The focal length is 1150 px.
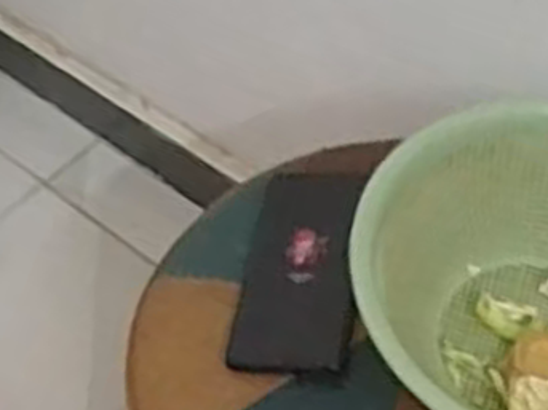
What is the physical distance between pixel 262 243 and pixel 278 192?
0.041 metres

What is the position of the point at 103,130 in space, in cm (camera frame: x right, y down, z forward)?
(-20.1, -8.8, 136.0)

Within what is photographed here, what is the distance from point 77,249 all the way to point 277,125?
286 mm

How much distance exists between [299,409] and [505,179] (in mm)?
193

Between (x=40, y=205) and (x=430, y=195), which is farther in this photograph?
(x=40, y=205)

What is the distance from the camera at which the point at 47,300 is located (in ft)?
4.073

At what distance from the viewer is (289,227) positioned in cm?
76.7

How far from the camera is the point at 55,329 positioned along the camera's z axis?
1.215 meters

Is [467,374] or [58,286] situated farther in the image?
[58,286]

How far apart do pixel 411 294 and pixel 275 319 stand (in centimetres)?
8.7

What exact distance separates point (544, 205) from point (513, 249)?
35 millimetres

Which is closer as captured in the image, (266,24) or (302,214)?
(302,214)

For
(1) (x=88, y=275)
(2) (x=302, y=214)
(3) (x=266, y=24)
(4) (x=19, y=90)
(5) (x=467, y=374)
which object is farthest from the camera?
(4) (x=19, y=90)

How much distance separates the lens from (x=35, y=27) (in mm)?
1353

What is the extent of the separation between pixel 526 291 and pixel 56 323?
0.636 m

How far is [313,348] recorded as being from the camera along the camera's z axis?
0.716 m

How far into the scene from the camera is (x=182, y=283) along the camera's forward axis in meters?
0.765

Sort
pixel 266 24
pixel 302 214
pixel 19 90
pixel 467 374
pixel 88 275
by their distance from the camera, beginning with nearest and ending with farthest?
pixel 467 374 → pixel 302 214 → pixel 266 24 → pixel 88 275 → pixel 19 90

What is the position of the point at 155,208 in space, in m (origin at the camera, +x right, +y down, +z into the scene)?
(-0.131, 0.003, 1.279)

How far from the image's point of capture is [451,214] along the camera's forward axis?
0.717 m

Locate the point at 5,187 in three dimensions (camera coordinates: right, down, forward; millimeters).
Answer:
(-308, -20, 1334)

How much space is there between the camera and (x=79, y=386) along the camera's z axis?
116.2 centimetres

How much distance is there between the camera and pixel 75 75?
132.5 cm
